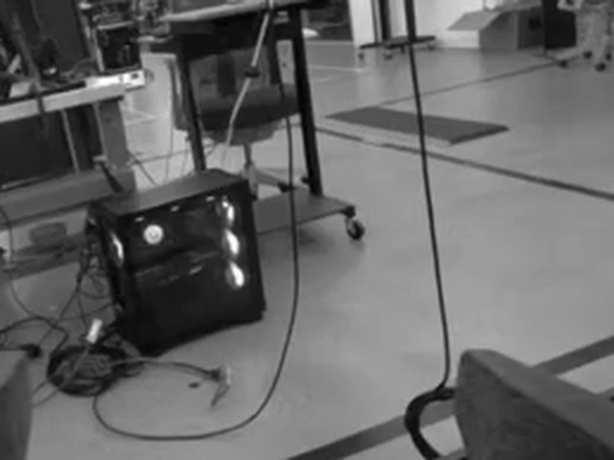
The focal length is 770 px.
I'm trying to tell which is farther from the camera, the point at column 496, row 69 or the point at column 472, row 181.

The point at column 496, row 69.

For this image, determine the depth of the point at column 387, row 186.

3.17 m.

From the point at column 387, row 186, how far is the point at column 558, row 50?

2.18 m.

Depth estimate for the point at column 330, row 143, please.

3.87 m.

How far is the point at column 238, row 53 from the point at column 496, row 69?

2.52 m.

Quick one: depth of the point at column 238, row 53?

2.55 m.

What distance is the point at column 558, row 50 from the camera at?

4.82 m.

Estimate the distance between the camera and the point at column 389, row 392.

1.81 m.

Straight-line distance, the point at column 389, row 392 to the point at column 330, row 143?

2.22 m.

